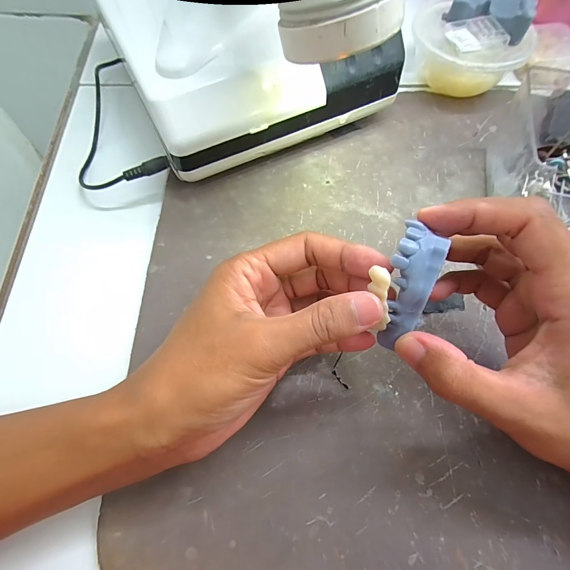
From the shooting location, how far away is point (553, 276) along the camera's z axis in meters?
0.127

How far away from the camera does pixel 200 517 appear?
169mm

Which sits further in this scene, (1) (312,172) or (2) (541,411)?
(1) (312,172)

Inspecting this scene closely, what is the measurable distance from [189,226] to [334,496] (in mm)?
212

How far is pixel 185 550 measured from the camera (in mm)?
161

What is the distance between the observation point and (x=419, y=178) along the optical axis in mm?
274

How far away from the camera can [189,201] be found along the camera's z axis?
26.3cm

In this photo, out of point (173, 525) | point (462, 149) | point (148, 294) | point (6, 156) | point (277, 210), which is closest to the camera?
point (173, 525)

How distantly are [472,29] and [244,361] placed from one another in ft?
1.108

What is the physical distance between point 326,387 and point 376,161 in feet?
0.649

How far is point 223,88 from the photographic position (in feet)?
0.744

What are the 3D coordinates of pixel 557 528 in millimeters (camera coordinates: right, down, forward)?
(156, 139, 163)

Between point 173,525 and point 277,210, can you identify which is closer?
point 173,525

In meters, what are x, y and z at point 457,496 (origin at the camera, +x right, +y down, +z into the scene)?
(0.101, 0.124, 0.172)

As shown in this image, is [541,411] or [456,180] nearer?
[541,411]

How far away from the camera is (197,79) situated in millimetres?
224

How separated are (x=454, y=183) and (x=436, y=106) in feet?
0.299

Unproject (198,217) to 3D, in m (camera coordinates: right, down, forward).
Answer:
(-0.068, -0.052, 0.257)

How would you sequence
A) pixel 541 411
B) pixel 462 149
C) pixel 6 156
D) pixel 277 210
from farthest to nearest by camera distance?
pixel 6 156 > pixel 462 149 > pixel 277 210 > pixel 541 411

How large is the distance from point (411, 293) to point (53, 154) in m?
0.319

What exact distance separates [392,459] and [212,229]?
0.671ft

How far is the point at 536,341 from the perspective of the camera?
0.440ft

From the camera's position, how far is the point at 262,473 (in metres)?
0.178
